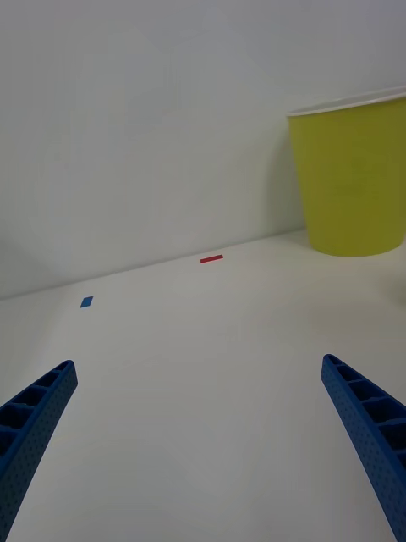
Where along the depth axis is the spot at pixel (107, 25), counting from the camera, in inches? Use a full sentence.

From the viewpoint of this photo, the spot at pixel (107, 25) is 20.1 in away.

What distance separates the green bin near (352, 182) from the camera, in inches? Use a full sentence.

From where the picture was taken, the green bin near (352, 182) is about 19.1 in away.

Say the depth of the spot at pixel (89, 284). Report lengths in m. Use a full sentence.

Seen from the camera, the spot at pixel (89, 284) lies at a depth of 0.687 m.

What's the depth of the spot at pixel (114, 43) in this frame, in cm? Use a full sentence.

Looking through the camera, the spot at pixel (114, 43) is about 52.1 cm away.

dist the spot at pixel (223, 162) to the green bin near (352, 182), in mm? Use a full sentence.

The vector from the spot at pixel (223, 162) to the green bin near (352, 182) has a length of 239 mm.

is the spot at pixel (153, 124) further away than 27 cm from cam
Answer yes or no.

Yes.

